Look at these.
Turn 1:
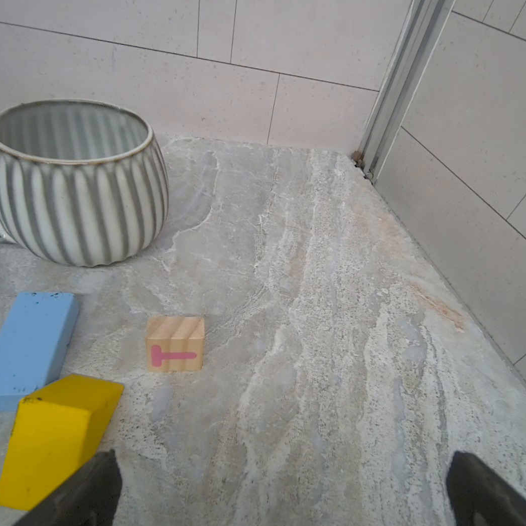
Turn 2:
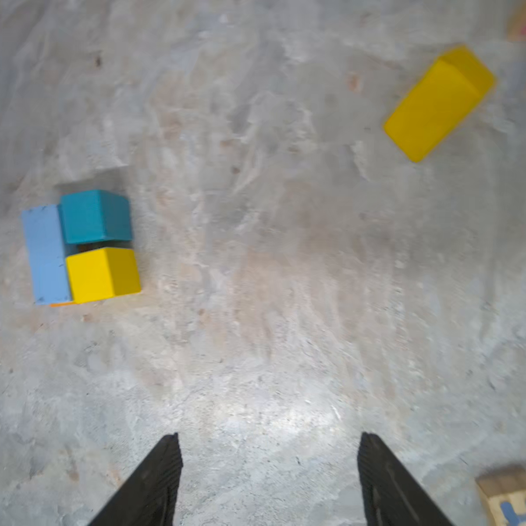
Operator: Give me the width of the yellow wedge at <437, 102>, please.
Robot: About 2.9 centimeters
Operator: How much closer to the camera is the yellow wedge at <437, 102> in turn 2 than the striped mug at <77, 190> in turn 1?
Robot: 2.9 centimeters
